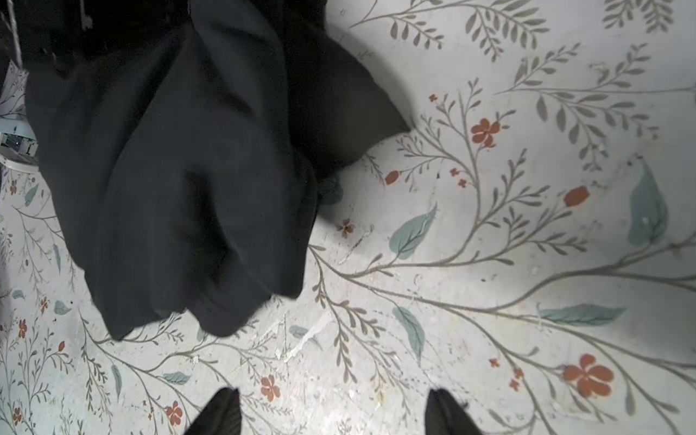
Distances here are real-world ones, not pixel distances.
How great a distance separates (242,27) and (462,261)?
0.15 metres

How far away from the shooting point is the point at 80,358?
0.32 metres

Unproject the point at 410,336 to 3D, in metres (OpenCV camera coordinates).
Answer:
(0.031, 0.055, 0.187)

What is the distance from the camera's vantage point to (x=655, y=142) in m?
0.15

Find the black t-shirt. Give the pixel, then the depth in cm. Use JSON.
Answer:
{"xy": [179, 136], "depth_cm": 19.4}

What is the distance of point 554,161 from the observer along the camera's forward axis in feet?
0.54

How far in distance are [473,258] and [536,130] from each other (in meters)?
0.06

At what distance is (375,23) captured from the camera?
21.5 cm

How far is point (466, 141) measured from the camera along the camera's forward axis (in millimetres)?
184

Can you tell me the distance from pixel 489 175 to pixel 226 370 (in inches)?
7.68

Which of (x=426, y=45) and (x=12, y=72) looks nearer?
(x=426, y=45)

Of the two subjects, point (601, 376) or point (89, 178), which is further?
point (89, 178)

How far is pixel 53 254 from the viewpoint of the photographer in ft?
1.18

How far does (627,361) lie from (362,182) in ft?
0.45

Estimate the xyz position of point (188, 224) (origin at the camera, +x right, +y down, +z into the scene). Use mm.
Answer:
(-87, 3, 196)

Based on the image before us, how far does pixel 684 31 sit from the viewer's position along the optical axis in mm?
149

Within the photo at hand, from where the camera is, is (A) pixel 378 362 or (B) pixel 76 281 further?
(B) pixel 76 281

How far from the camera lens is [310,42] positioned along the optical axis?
0.21 metres
